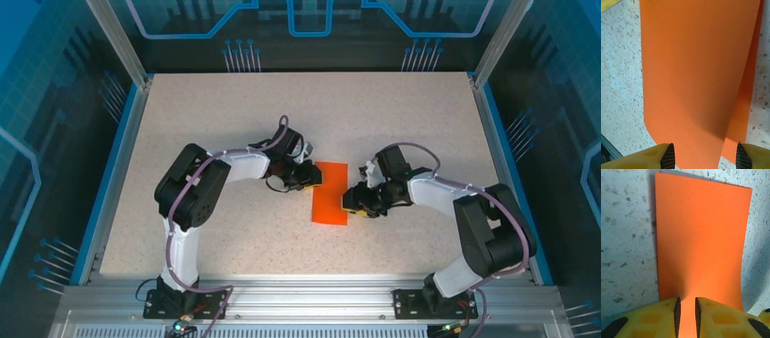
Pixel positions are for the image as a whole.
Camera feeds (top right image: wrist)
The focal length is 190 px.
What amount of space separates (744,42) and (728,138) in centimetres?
6.5

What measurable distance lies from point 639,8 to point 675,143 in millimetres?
119

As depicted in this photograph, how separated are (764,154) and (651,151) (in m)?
0.05

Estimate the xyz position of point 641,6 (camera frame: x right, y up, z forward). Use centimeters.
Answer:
(-3.3, 5.9, 14.4)

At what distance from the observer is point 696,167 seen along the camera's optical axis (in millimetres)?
164

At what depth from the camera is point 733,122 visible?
11.4 centimetres

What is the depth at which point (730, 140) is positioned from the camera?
0.12 meters

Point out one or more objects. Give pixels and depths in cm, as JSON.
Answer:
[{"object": "paper", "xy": [692, 62], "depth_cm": 12.2}]

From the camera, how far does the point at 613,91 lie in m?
0.26

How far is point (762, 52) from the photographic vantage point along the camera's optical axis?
0.280ft

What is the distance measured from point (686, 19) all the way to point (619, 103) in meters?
0.18

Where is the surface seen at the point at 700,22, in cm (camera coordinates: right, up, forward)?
(0.9, 3.5, 10.7)

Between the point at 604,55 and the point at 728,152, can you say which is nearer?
the point at 728,152

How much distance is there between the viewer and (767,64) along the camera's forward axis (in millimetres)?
86

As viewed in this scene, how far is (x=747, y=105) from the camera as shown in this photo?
4.01 inches

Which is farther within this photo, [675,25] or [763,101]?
[675,25]

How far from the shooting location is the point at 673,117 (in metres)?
0.16

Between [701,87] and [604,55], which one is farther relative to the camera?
[604,55]
